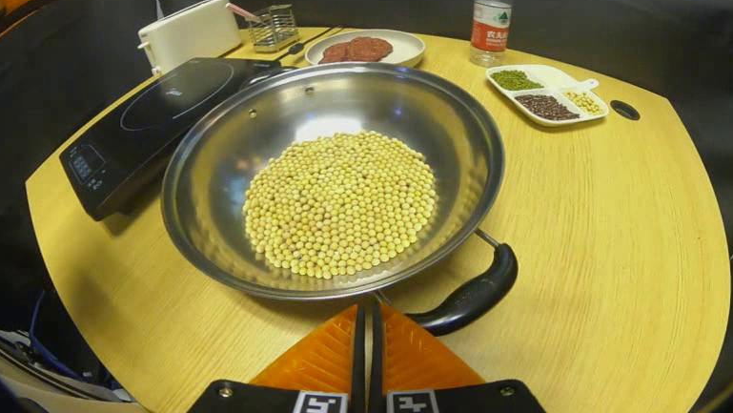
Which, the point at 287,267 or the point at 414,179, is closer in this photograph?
the point at 287,267

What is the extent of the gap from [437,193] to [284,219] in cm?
12.7

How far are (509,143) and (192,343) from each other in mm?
371

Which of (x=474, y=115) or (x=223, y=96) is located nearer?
(x=474, y=115)

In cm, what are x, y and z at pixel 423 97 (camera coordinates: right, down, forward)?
(5.4, -11.4, 26.4)

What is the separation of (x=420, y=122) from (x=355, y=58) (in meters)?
0.257

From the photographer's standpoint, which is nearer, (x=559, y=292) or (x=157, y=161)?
(x=559, y=292)

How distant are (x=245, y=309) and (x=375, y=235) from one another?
0.385 ft

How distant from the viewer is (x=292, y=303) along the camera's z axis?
20.6 centimetres

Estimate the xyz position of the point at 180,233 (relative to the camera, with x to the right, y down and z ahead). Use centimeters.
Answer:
(-12.3, 2.2, 17.6)

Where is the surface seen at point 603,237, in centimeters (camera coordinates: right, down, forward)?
(21.1, 3.7, 21.2)

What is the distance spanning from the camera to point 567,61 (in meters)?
0.432

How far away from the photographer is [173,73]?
0.414m

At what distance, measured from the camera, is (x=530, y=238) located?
0.739ft

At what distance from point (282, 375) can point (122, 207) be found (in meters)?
0.293

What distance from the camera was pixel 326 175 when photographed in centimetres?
26.9

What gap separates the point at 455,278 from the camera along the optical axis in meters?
0.210

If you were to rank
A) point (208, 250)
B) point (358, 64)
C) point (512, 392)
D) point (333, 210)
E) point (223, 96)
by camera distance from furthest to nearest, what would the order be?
1. point (223, 96)
2. point (358, 64)
3. point (333, 210)
4. point (208, 250)
5. point (512, 392)

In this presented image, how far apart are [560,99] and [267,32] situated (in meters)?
0.565

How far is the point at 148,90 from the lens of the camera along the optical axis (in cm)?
38.3

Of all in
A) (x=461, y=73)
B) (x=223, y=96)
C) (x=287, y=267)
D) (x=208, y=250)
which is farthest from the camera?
(x=461, y=73)

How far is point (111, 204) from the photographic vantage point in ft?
0.754

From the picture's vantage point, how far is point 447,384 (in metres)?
0.082
